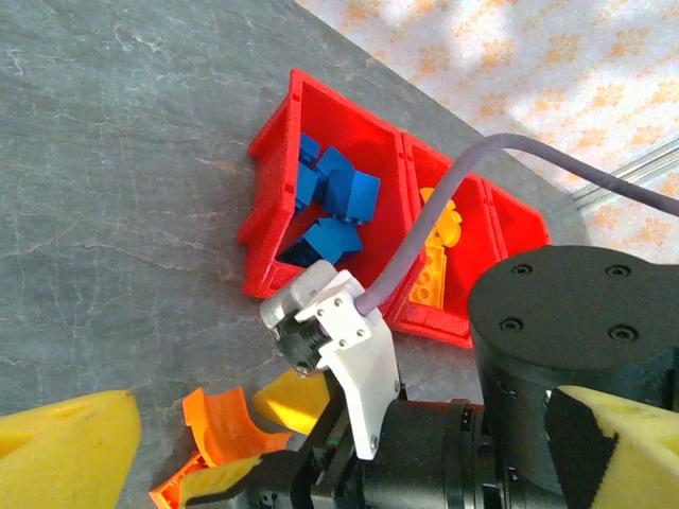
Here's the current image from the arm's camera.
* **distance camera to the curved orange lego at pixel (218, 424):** 9.6 inches
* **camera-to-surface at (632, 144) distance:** 30.7 inches
